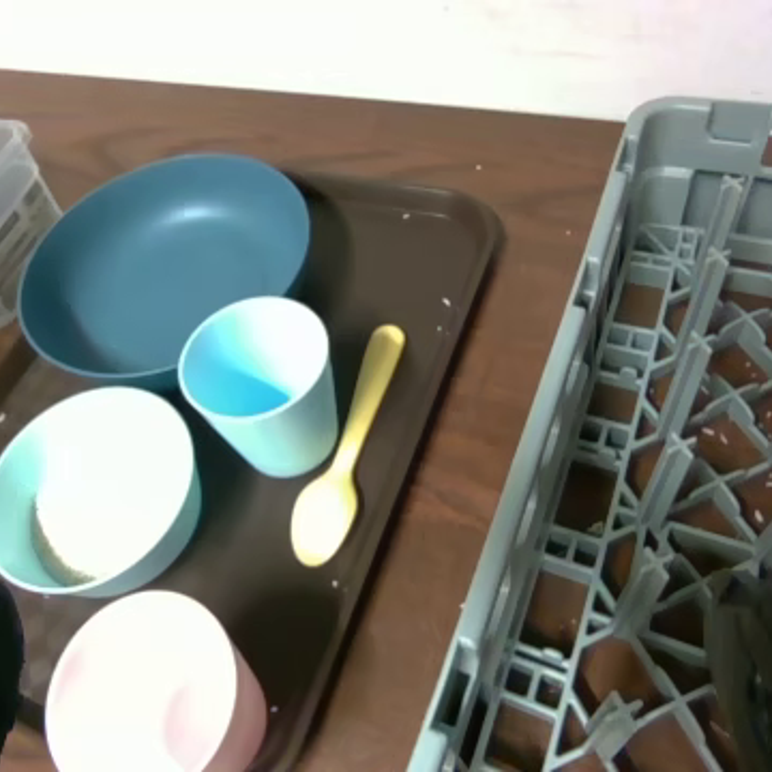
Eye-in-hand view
[request] Along the approach vector, what's the offset from the TCP to the brown tray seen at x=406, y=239?
1. 42.3 cm
2. 80.2 cm
3. 152.1 cm
4. 22.3 cm
[reply] 1. 42.3 cm
[request] Along the approach direction, how far is the light blue cup seen at x=254, y=357 past the fingertips?
1. 28.6 cm
2. 128.6 cm
3. 60.7 cm
[reply] 1. 28.6 cm
[request] Please estimate how far the spoon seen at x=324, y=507 lies ahead of the gripper tips along its pointing axis.
1. 13.0 cm
2. 3.6 cm
3. 24.6 cm
4. 6.9 cm
[reply] 3. 24.6 cm
[request] Where is the light blue cup seen at x=254, y=357 left-right relative to the gripper fingers, and how far?
1. 5.5 cm left
2. 5.5 cm right
[reply] 1. 5.5 cm left
[request] Determine whether the spoon is positioned to the right of the gripper in the frame.
1. Yes
2. No
[reply] 2. No
